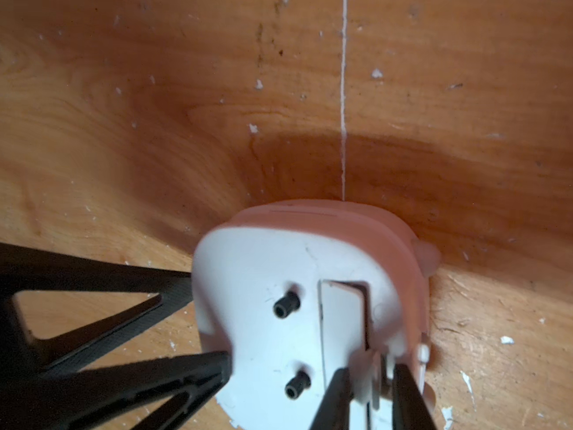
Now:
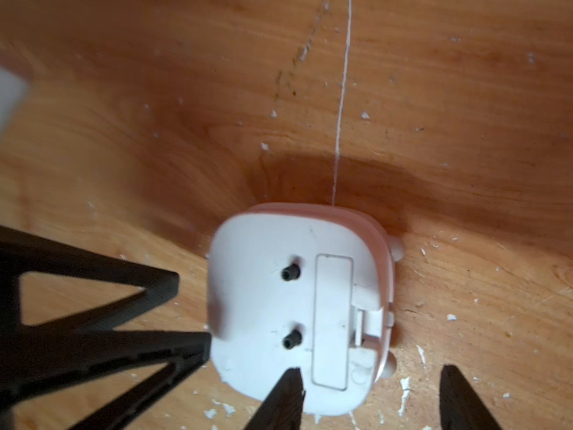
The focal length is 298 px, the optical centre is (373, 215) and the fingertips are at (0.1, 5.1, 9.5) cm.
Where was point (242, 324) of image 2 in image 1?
[239, 361]
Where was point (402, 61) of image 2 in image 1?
out of view
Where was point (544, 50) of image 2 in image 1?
out of view
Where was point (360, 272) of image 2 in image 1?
[376, 304]
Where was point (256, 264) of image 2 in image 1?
[246, 291]
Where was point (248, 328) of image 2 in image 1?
[248, 366]
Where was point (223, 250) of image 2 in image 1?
[205, 272]
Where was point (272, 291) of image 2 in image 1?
[269, 324]
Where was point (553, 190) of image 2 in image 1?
out of view
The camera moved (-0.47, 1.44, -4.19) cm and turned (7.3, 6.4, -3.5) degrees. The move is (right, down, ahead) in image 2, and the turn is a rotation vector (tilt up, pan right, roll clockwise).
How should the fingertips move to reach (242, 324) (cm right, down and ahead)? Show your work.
Match in image 1: (239, 361)
Lens distortion: small
Corrected for the turn = (239, 361) rotated by (-7.3, -6.4, 3.5) degrees = (173, 412)
Disparity in y = 412 - 324 = 88 px
Pixels from centre = 412 - 215 = 197 px
Depth = (focal length * move down - pixels from centre * move ahead) / disparity = (298 * 1.44 - 197 * (-4.19)) / 88 = (429.12 - (-825.43)) / 88 = 1254.55 / 88 = 14.3 cm
Right of the camera: about -6.2 cm
Down from the camera: about 4.8 cm
Offset = (right, down, depth) - fingertips = (-6.2, 4.8, 14.3) - (0.1, 5.1, 9.5) = (-6.3, -0.3, 4.8) cm
Would the fingertips close on that exact spot? no
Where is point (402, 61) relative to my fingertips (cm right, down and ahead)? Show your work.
Match in image 1: out of view, so can't triangulate
Depth by eye: about 15.6 cm
Right of the camera: about 1.5 cm
Down from the camera: about -7.5 cm
Offset = (right, down, depth) - fingertips = (1.5, -7.5, 15.6) - (0.1, 5.1, 9.5) = (1.4, -12.6, 6.1) cm
Would the fingertips close on that exact spot? no
